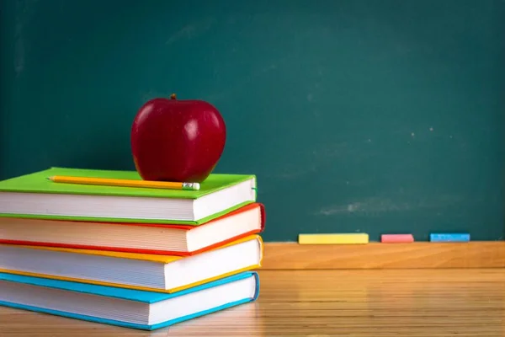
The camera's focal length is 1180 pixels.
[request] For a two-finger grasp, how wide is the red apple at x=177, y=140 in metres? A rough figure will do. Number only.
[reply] 0.1
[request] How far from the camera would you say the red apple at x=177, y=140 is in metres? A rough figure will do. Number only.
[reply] 1.1
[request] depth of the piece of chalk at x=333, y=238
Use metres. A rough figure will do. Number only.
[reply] 1.2
